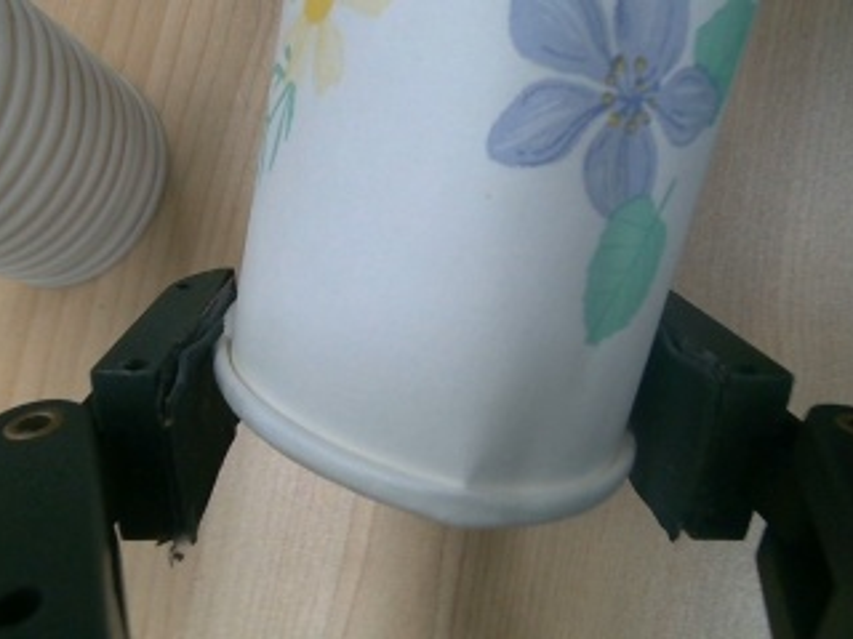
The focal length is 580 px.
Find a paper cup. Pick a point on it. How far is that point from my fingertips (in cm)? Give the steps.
Where the fingertips would meet: at (430, 352), depth ≈ 11.2 cm
Paper cup: at (489, 137), depth ≈ 4.2 cm
Forward = object depth - fingertip depth = 4.2 - 11.2 = -7.0 cm
Right of the fingertips ≈ -0.2 cm
Down from the fingertips ≈ -2.0 cm
Total distance = sqrt(forward^2 + right^2 + down^2) = sqrt((-7.0)^2 + (-0.2)^2 + (-2.0)^2) = 7.3 cm
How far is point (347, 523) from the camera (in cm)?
14.7
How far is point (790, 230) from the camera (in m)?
0.13
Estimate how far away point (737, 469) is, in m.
0.06
